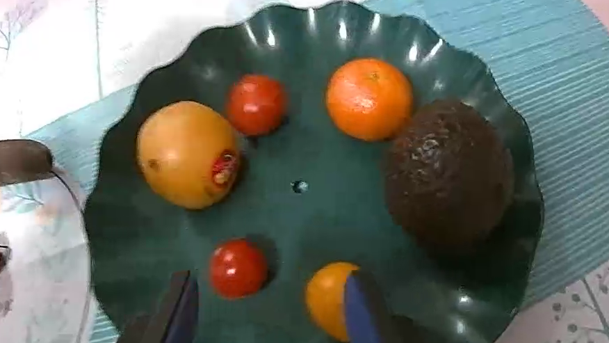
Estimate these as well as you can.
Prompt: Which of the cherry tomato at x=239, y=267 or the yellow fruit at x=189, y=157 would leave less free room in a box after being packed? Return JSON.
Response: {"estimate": "the yellow fruit"}

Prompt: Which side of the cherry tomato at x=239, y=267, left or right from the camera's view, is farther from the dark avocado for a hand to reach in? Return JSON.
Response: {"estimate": "left"}

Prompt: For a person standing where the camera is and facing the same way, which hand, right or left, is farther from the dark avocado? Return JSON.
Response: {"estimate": "left"}

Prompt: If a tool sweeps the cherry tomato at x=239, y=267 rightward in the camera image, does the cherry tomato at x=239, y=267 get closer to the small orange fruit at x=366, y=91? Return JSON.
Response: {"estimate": "yes"}

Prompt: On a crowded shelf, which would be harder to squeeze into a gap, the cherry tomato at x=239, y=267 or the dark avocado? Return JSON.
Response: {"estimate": "the dark avocado"}

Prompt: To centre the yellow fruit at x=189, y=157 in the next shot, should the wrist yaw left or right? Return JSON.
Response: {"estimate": "left"}

